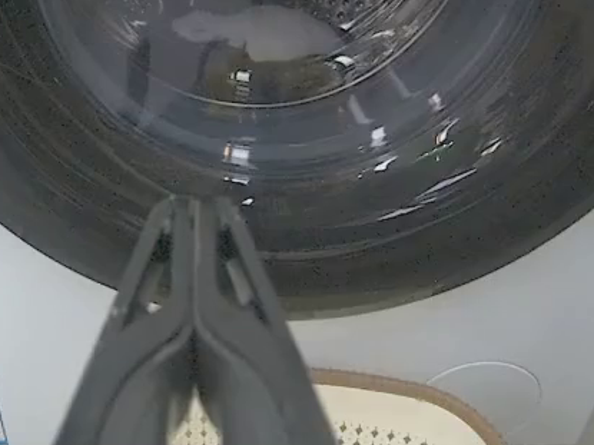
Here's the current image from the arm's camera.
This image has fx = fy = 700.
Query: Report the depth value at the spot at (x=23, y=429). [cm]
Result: 62.2
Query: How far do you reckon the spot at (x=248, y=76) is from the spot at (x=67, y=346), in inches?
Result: 10.7
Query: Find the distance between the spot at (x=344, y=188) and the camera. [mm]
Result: 479
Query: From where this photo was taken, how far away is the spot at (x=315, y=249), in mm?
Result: 481
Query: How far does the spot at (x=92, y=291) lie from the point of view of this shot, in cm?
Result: 53.4
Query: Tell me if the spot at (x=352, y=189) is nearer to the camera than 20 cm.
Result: No.
